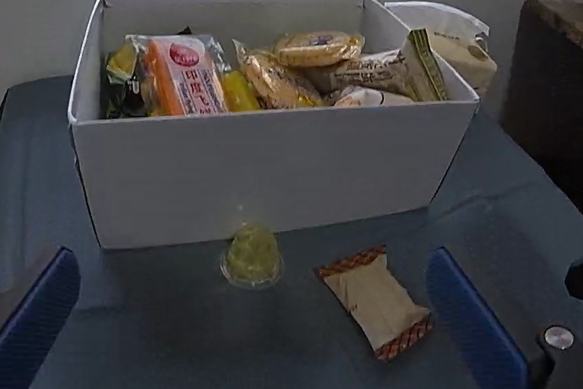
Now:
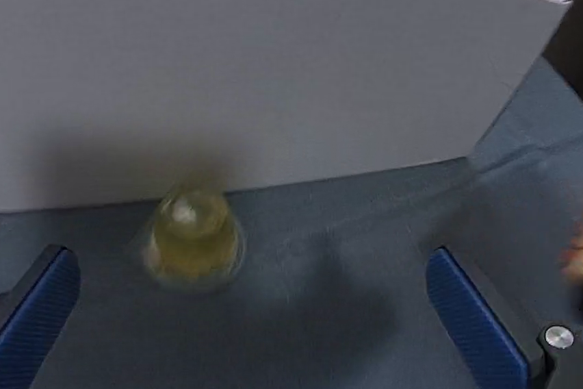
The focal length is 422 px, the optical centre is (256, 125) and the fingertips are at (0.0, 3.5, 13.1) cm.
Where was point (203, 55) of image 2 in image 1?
[262, 156]
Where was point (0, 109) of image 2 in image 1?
[149, 187]
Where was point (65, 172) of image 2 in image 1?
[175, 222]
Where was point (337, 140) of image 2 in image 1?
[336, 200]
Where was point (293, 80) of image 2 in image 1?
[309, 167]
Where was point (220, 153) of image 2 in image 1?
[267, 210]
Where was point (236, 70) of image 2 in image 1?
[278, 164]
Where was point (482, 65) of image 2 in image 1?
[422, 148]
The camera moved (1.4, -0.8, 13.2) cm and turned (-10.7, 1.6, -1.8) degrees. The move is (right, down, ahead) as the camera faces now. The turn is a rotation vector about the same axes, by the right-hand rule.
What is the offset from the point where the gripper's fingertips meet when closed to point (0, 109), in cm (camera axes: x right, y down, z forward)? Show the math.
Same point in image 1: (149, 187)
Lens distortion: too large to triangulate
Depth ≈ 12.7 cm
Right of the camera ≈ -8.9 cm
Down from the camera ≈ -0.6 cm
Offset = (right, down, depth) − fingertips = (-8.9, -0.6, 12.7) − (0.0, 3.5, 13.1) = (-8.9, -4.1, -0.4) cm
Is that point where the fingertips would close? no
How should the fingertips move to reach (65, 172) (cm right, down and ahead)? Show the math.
Same point in image 1: (175, 222)
Lens distortion: too large to triangulate
Depth ≈ 16.1 cm
Right of the camera ≈ -7.9 cm
Down from the camera ≈ 1.9 cm
Offset = (right, down, depth) − fingertips = (-7.9, 1.9, 16.1) − (0.0, 3.5, 13.1) = (-7.9, -1.6, 3.0) cm
Is that point where the fingertips would close? no
